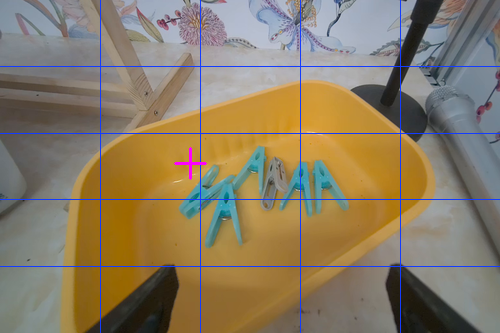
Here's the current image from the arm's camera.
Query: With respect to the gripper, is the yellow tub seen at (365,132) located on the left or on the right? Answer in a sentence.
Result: To bring the tool in line with the yellow tub seen at (365,132), nudge it right.
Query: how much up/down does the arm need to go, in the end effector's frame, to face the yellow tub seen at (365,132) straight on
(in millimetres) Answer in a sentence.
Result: In the eye-in-hand camera, the up/down gap between the gripper's aim and the yellow tub seen at (365,132) is 11mm up.
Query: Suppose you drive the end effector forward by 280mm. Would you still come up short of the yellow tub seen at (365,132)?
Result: No
